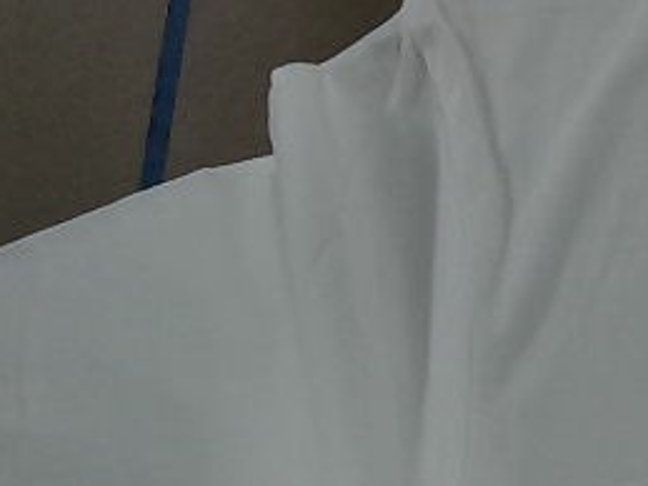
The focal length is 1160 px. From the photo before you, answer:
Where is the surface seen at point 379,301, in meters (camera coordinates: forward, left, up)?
(0.354, -0.017, -0.018)

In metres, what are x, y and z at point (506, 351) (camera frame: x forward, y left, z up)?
(0.328, -0.052, -0.031)

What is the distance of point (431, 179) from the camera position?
356mm

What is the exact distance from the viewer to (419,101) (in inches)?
14.40

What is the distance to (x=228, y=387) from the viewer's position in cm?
37.5

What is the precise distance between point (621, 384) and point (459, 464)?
0.172ft

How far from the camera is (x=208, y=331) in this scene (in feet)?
1.264

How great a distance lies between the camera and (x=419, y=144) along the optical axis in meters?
0.362

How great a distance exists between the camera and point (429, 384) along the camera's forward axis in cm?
33.8

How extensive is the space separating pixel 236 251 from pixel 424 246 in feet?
0.227

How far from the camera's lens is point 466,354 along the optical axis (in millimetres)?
334

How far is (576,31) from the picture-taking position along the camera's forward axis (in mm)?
343

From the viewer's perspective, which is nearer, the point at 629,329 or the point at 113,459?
the point at 629,329

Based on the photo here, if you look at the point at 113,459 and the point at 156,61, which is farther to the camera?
the point at 156,61

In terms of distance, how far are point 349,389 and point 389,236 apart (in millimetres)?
48

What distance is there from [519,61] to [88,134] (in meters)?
0.170

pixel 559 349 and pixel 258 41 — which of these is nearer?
pixel 559 349

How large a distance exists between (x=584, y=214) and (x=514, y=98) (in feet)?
0.148

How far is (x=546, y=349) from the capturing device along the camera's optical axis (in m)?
0.321

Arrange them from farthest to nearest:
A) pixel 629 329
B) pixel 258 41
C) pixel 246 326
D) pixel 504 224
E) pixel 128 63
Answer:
pixel 128 63 > pixel 258 41 > pixel 246 326 > pixel 504 224 > pixel 629 329

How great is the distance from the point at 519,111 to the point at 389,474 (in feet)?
0.376

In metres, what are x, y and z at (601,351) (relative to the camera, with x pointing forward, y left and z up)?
(0.313, -0.076, -0.030)

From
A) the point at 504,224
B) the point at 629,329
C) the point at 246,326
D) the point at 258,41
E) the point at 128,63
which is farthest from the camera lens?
the point at 128,63
